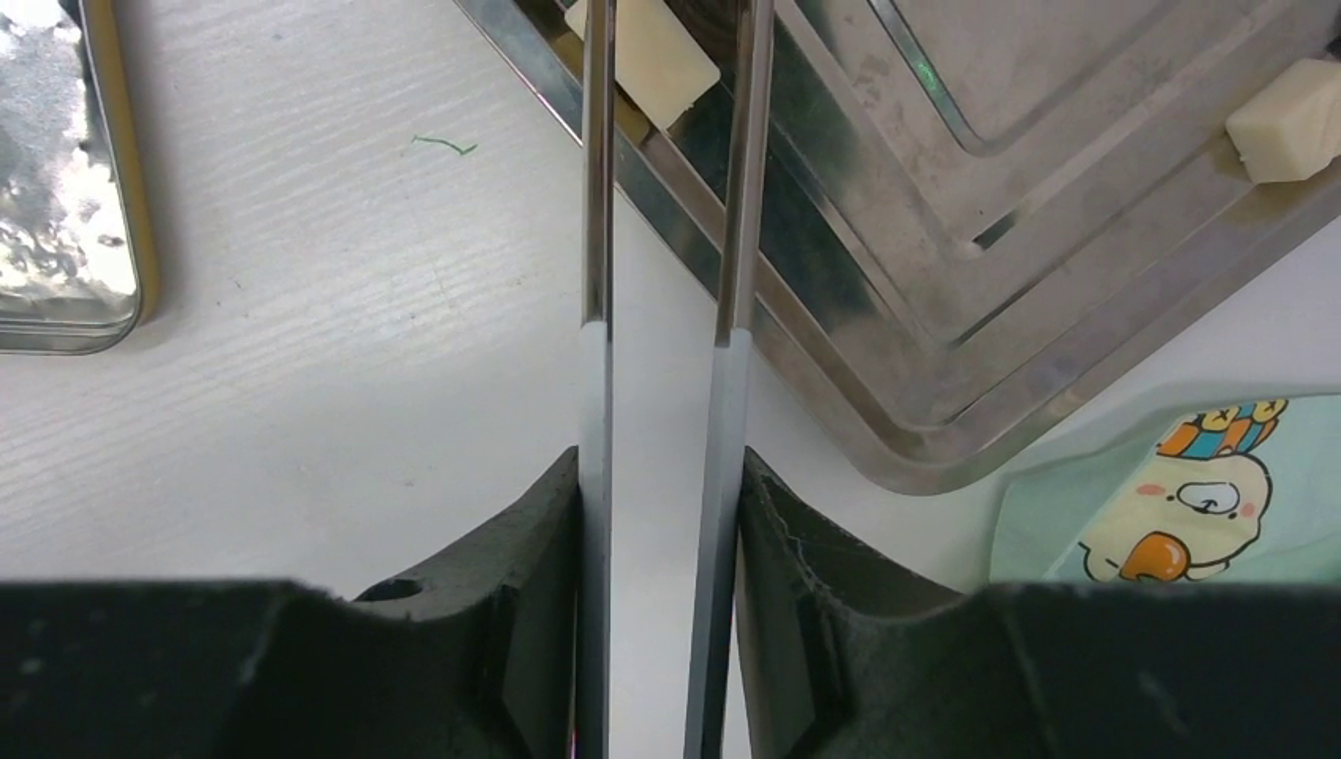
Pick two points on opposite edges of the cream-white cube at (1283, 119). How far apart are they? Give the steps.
Physical size: about 3.1 cm
Edges: (1283, 73), (1283, 181)
Size in pixels = 181 - 73 = 108 px
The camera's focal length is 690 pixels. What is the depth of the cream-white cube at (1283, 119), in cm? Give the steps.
Distance from the camera = focal length * physical size / size in pixels = 690 * 3.1 / 108 = 19.8 cm
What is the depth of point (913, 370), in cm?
22.5
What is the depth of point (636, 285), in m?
0.206
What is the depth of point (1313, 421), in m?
0.244
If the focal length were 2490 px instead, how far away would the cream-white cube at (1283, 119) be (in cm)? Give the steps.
Distance from the camera = focal length * physical size / size in pixels = 2490 * 3.1 / 108 = 71.5 cm
